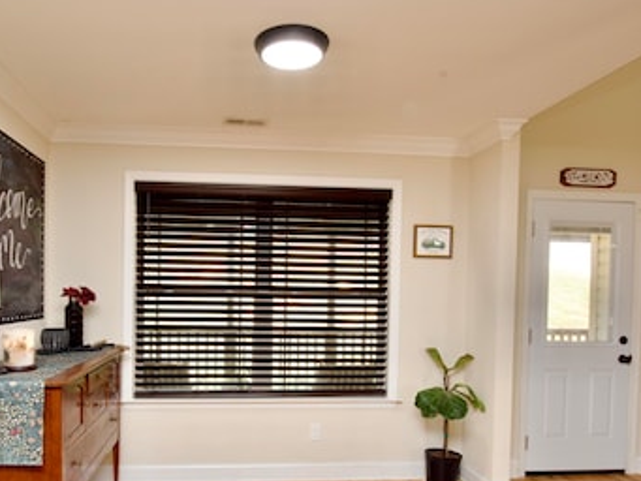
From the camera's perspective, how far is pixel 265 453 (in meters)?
3.13

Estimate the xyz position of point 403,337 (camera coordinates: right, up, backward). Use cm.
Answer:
(57, -72, -348)

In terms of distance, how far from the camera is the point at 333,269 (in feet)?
11.3

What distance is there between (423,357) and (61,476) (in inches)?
99.7

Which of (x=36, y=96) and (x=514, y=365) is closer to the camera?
(x=36, y=96)

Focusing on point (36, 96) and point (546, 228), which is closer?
point (36, 96)

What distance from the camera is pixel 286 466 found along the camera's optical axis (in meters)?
3.14

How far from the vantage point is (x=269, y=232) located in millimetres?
3368

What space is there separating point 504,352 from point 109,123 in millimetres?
2967

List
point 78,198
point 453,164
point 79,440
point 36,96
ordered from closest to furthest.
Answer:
point 79,440, point 36,96, point 78,198, point 453,164

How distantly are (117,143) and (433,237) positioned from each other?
2.32 meters

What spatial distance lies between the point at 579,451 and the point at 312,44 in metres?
3.46

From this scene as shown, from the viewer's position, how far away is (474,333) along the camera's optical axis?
3382 millimetres

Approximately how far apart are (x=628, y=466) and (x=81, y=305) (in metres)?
4.14

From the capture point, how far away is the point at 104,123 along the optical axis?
304 cm

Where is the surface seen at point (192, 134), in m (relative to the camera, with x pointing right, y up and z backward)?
(-0.89, 0.70, -3.21)

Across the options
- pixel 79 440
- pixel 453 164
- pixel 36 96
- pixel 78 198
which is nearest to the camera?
pixel 79 440

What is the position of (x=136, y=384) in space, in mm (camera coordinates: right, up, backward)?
(-1280, -996, -3010)

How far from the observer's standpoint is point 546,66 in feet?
8.26

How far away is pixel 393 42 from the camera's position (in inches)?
88.0

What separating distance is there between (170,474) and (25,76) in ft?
8.44

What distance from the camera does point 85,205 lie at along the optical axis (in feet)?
10.1
